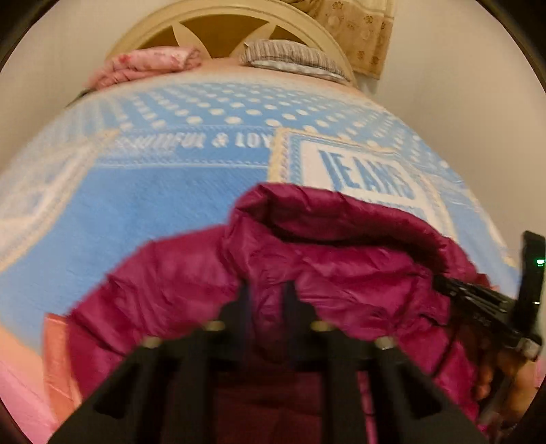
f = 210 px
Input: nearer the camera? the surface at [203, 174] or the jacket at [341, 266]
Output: the jacket at [341, 266]
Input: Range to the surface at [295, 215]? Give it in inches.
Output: 6.1in
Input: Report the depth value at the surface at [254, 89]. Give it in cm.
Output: 50.2cm
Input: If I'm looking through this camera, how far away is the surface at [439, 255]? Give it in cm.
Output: 16.0cm
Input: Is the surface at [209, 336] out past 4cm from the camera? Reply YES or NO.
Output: YES
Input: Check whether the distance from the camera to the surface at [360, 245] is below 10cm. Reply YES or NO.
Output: NO
